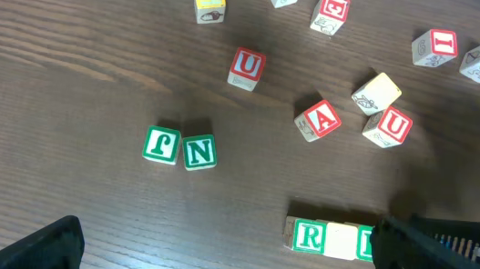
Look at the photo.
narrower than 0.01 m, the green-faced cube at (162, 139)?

No

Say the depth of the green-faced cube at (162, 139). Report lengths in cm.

Roughly 27.3 cm

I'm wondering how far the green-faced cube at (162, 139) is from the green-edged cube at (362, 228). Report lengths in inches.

Roughly 8.0 in

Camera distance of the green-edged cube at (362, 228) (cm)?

Roughly 27.3 cm

